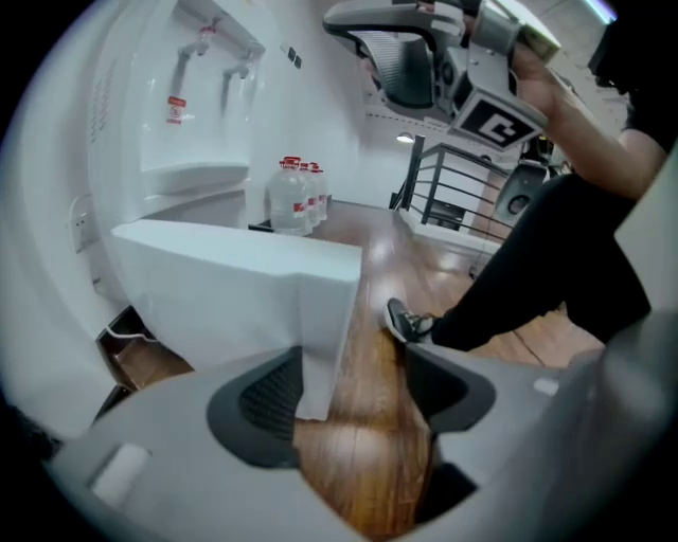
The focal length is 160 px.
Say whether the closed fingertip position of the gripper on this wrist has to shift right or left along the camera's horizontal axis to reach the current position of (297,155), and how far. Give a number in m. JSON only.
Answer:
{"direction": "left", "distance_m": 0.427}

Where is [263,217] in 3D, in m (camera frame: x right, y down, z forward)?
(-0.569, -0.351, 1.016)

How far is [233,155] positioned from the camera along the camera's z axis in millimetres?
247

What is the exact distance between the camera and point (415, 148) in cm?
226.9

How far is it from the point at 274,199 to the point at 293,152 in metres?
0.58

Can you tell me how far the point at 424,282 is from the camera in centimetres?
77.5

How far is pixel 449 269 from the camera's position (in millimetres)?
956

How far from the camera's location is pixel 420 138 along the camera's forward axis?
2.20m

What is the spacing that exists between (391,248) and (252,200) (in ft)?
3.23

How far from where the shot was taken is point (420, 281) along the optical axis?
775 mm

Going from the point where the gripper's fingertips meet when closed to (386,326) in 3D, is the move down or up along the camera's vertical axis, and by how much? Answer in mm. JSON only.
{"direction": "down", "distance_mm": 144}

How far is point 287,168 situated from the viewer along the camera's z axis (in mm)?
880

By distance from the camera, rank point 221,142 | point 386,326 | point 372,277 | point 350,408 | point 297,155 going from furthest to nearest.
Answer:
point 297,155, point 372,277, point 386,326, point 350,408, point 221,142

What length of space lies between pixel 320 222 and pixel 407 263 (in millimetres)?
893

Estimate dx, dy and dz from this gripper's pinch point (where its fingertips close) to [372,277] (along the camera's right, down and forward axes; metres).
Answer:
(0.124, -0.004, 0.642)

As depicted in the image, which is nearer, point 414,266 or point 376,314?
point 376,314

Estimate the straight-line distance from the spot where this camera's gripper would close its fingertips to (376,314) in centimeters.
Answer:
46.4

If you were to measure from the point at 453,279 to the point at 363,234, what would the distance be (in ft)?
2.49

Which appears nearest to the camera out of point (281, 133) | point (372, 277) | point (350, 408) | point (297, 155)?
point (350, 408)

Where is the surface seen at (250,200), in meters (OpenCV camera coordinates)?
(-0.573, -0.409, 0.847)

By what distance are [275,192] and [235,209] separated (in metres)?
0.69

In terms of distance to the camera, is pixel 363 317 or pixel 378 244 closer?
pixel 363 317

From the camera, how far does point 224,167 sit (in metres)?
0.21

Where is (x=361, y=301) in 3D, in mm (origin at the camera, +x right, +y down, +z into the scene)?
(66, 129, 601)

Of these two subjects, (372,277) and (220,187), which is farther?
(372,277)

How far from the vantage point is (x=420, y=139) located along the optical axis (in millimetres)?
2202

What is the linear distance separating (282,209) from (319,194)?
490 mm
